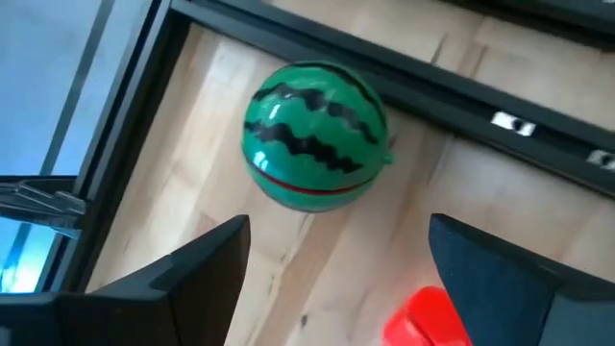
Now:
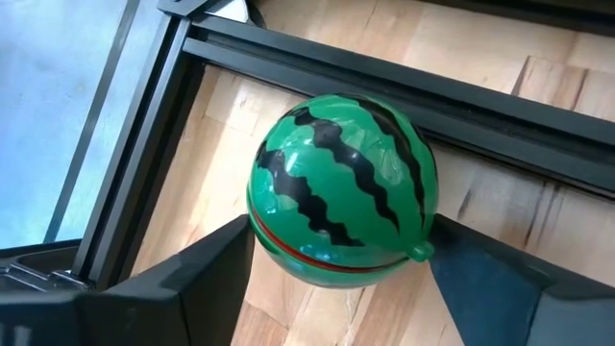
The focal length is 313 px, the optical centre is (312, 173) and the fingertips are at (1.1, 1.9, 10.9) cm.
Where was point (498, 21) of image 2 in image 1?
[426, 2]
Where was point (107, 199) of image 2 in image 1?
[100, 139]
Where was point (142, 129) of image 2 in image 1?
[132, 79]
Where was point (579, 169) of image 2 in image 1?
[471, 122]
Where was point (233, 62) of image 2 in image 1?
[214, 22]
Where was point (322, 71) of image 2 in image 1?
[285, 34]
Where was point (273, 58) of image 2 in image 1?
[247, 20]
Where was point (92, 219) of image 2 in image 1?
[87, 156]
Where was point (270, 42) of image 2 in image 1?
[244, 6]
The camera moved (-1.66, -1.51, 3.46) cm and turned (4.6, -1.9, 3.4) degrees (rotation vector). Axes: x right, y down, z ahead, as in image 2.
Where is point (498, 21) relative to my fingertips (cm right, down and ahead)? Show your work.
Match in image 1: (426, 2)
Lens distortion: small
Without the rotation = (426, 2) rotated by (-4.6, 1.9, -3.4) degrees = (424, 25)
Shift in x = 424 - 498 = -74 px
Pixels from centre = 424 - 312 = 112 px
Depth = (focal length * move right - pixels from centre * move ahead) / shift = (313 * (-1.66) - 112 * 3.46) / (-74) = (-519.58 - 387.52) / (-74) = -907.1 / (-74) = 12.3 cm
Right of the camera ≈ 7.4 cm
Down from the camera ≈ -6.1 cm
Offset = (right, down, depth) - fingertips = (7.4, -6.1, 12.3) - (1.1, 1.9, 10.9) = (6.3, -8.0, 1.4) cm
Between the fingers? no
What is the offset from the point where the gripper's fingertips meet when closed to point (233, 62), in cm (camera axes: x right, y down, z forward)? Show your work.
Match in image 1: (214, 22)
Lens distortion: small, but the shift is too small to rely on once the turn is undone
Estimated depth ≈ 14.3 cm
Right of the camera = (x - centre x) * depth / focal length = (233 - 312) * 14.3 / 313 = -3.6 cm
Down from the camera = (y - centre y) * depth / focal length = (62 - 173) * 14.3 / 313 = -5.1 cm
Offset = (right, down, depth) - fingertips = (-3.6, -5.1, 14.3) - (1.1, 1.9, 10.9) = (-4.7, -7.0, 3.4) cm
Between the fingers? no
